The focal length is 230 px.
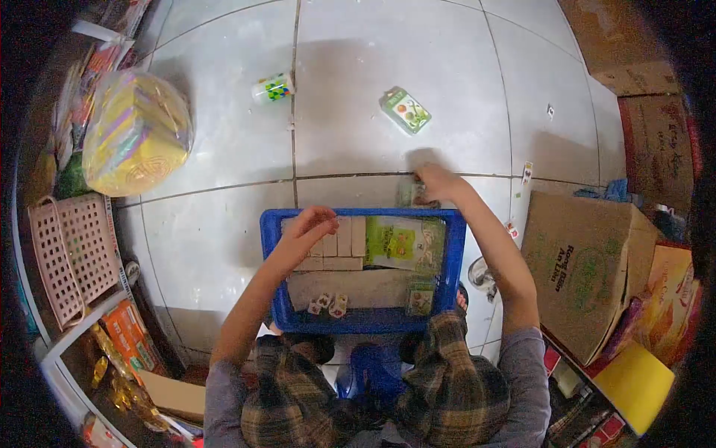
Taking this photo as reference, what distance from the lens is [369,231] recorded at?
1.486ft

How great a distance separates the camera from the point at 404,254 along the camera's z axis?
0.443 meters

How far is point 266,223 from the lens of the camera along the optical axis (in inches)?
15.05

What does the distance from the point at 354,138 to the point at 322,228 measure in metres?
0.218

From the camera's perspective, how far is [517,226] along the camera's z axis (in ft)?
1.590

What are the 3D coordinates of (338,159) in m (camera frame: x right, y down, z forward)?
(-0.046, -0.135, 0.439)

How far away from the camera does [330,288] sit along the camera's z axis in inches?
18.64

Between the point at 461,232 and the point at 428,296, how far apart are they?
0.500 ft

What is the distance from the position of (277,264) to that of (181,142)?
401 millimetres

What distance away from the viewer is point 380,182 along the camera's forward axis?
461 millimetres

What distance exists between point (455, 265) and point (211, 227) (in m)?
0.543

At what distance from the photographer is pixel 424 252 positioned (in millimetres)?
432

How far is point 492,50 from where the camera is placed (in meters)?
0.384

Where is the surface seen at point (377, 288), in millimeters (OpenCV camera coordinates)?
(34, 132, 483)

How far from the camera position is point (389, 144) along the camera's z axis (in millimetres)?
435

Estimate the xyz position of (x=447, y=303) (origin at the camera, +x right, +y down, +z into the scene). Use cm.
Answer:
(17.6, 15.6, 42.8)

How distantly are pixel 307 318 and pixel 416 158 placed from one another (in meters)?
0.410
